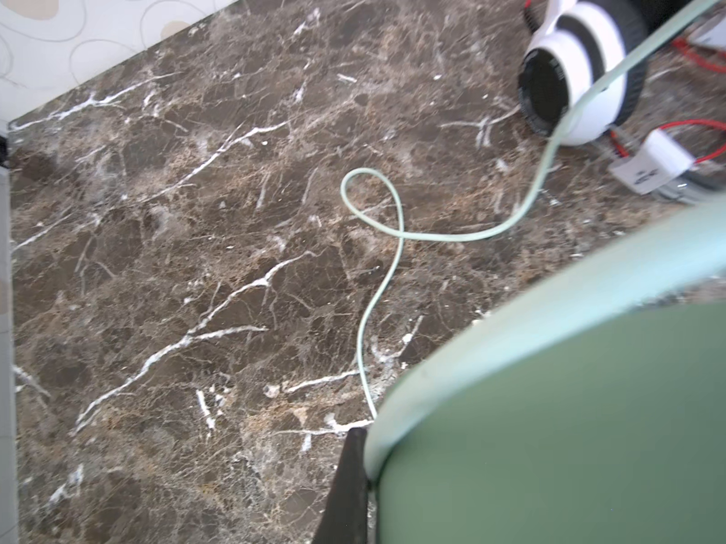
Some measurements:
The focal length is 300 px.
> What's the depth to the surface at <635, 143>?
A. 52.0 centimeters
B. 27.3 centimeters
B.
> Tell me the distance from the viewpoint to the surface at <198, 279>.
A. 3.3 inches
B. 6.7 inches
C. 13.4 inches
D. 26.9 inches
C.
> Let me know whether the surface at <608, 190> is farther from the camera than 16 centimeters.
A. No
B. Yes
B.
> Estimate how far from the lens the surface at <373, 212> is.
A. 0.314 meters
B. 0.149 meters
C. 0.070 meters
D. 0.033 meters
A.
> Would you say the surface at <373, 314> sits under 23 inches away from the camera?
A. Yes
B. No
A.
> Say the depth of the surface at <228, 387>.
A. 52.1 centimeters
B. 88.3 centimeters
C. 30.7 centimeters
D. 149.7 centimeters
C.
